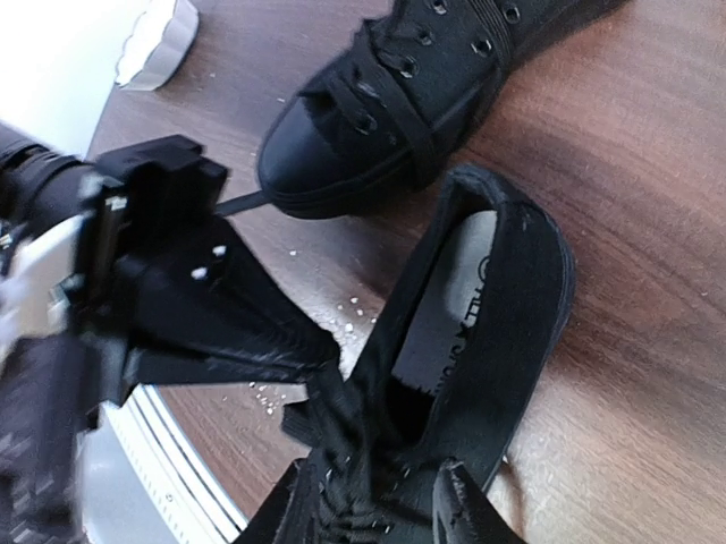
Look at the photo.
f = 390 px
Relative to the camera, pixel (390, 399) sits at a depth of 5 in.
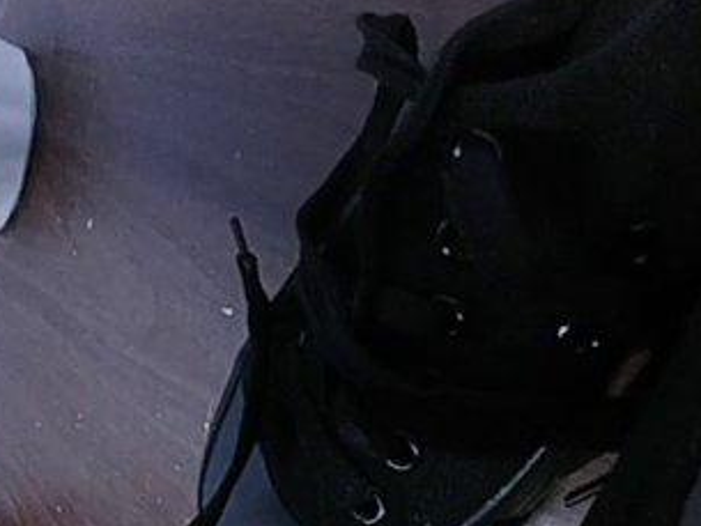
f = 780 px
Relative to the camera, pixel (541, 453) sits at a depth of 6 in.
